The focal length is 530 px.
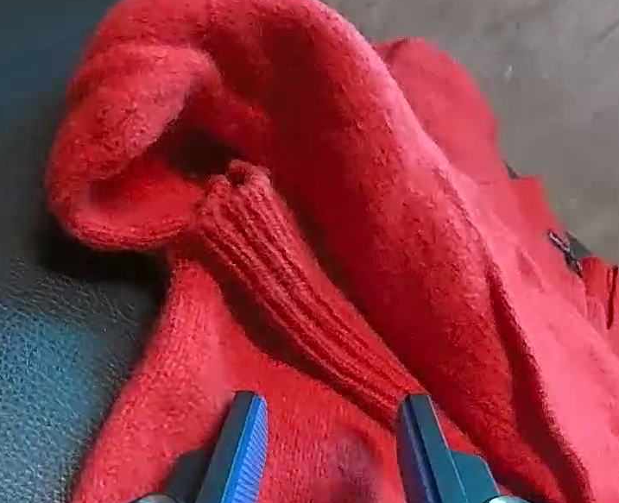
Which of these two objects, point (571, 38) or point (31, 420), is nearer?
point (31, 420)

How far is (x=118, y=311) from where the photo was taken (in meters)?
0.136

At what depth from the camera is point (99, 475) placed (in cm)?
10.0

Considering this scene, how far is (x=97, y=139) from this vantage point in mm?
115

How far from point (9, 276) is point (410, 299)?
0.347 feet

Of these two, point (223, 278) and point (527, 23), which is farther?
point (527, 23)

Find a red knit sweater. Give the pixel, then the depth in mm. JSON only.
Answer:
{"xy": [343, 199], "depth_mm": 137}

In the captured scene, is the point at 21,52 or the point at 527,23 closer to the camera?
the point at 21,52

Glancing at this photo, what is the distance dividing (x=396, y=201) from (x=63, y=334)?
0.091m

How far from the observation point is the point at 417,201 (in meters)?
0.138

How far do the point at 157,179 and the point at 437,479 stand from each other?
0.100 metres

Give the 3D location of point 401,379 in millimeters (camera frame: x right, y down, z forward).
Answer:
(26, 36, 145)

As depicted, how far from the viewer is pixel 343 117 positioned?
132mm

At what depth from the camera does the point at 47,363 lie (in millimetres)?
116

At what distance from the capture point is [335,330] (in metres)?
0.139

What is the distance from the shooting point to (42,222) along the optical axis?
137 millimetres

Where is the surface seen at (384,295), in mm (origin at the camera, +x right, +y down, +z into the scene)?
(20, 12, 141)
